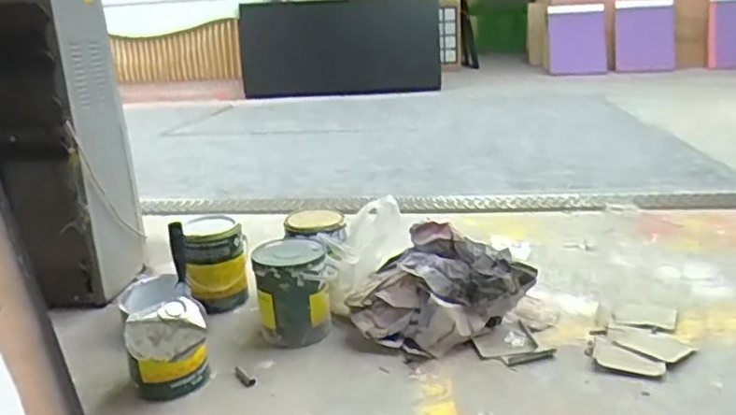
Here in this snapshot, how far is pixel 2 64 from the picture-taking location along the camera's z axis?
4.603 feet

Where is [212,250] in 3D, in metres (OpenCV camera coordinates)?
(-0.389, 0.109, 1.541)

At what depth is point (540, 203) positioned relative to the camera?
2.284 metres

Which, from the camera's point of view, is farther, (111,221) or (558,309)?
(111,221)

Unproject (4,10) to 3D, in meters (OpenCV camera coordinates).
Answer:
(-0.809, -0.437, 1.372)

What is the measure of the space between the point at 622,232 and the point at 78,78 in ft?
5.666

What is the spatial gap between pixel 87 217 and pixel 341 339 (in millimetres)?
723

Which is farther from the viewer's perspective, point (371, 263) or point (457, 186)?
point (457, 186)

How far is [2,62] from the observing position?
4.612 ft

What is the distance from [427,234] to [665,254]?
0.938 meters

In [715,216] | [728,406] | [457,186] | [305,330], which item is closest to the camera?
[728,406]

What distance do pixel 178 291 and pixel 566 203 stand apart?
153.4cm

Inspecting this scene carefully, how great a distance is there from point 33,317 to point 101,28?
4.066ft

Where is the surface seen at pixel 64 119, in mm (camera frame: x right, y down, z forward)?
(-744, -217, 1513)

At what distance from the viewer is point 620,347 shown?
1.322 meters

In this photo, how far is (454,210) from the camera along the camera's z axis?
228.0 cm

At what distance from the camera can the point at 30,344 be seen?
568mm

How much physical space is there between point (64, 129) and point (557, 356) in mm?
1274

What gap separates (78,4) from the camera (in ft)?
5.101

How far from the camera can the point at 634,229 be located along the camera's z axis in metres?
2.128

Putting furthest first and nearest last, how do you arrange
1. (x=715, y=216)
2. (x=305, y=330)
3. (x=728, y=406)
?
(x=715, y=216), (x=305, y=330), (x=728, y=406)

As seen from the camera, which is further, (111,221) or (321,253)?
(111,221)

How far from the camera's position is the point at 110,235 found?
1.684 m
